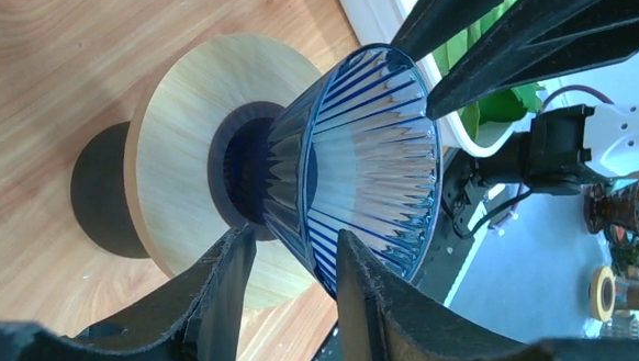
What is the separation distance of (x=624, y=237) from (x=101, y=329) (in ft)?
3.513

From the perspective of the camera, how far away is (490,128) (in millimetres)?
524

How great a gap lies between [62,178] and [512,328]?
623 mm

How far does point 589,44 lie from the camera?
0.177 meters

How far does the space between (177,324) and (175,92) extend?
121 mm

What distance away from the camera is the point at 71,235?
283 millimetres

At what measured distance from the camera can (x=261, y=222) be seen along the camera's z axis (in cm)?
19.4

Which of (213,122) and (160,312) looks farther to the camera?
(213,122)

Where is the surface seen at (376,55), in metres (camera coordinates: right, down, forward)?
(0.019, -0.042, 0.162)

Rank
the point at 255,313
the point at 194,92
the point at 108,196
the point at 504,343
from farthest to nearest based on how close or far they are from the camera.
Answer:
the point at 255,313
the point at 108,196
the point at 194,92
the point at 504,343

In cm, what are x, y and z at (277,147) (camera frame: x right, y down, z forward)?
(-1.5, -1.1, 16.2)

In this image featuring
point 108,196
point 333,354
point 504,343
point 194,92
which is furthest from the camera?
point 333,354

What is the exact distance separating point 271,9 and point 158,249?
28.1 centimetres

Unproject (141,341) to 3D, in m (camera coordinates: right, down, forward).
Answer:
(-0.025, 0.023, 0.065)

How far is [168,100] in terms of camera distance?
6.88 inches

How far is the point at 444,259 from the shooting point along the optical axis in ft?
1.827

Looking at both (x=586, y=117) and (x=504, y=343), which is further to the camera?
(x=586, y=117)

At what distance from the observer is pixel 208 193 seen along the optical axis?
186mm

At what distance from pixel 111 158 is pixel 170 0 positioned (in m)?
0.125

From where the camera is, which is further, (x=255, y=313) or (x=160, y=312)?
(x=255, y=313)

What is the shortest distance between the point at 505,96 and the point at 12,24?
0.426 metres

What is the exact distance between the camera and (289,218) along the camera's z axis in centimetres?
15.0

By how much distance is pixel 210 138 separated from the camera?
187mm
